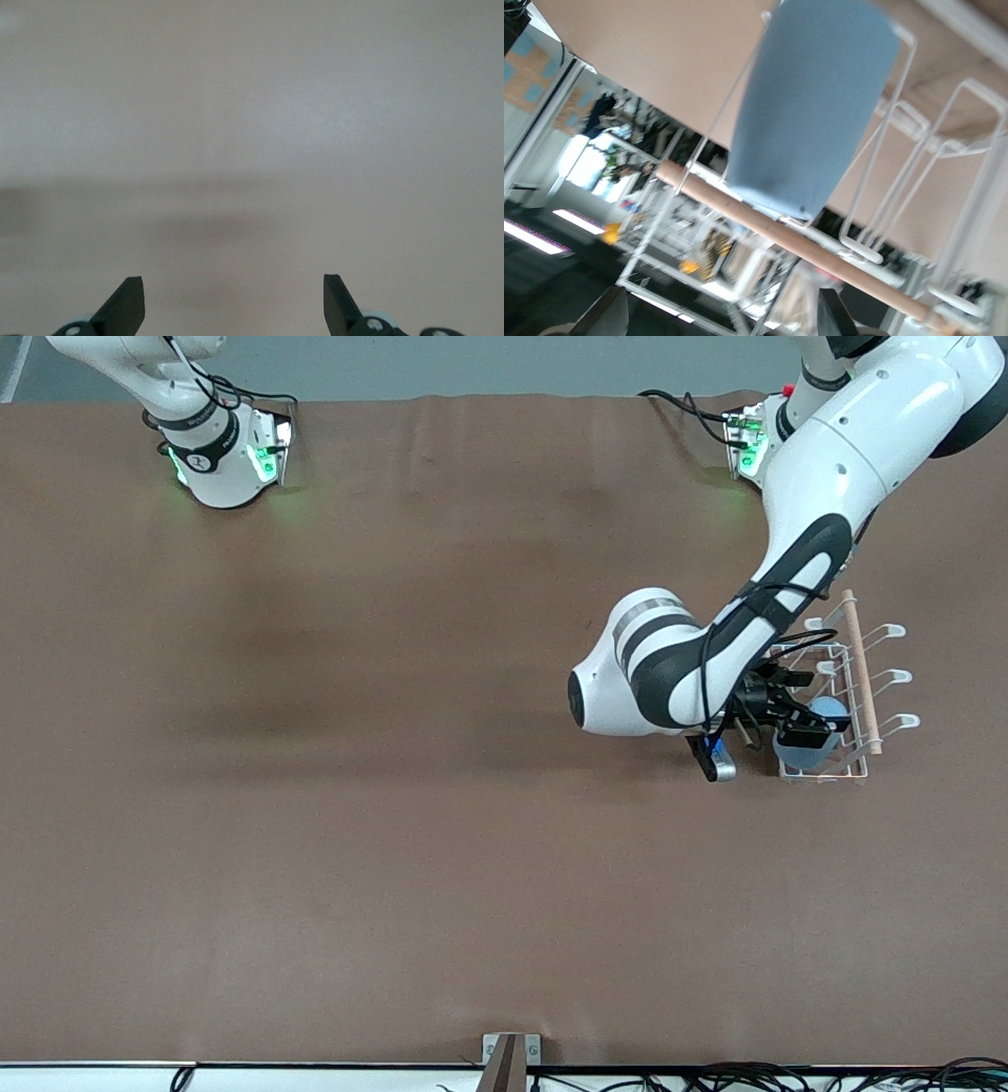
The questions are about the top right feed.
How far forward, along the gripper's axis, is the wooden rod at x=807, y=244 from the tips of the jaws in cm?
Answer:
6.7 centimetres
Give the depth of the cup at x=816, y=106 relative to the camera. I need it in cm.
Answer:
15.1 centimetres
Up or down, and how much, to bring the fingers in line with the cup at x=816, y=106 in the wrist camera picture in cm?
Answer:
Up: 10.0 centimetres
Give me the side offset to the wooden rod at x=807, y=244, measured from the fingertips. I need it in cm.
Answer:
Right: 5.6 centimetres
Tell me the sideways distance I'd have to cover to line up with the cup at x=816, y=106. I need it in cm.
Answer:
Right: 4.4 centimetres
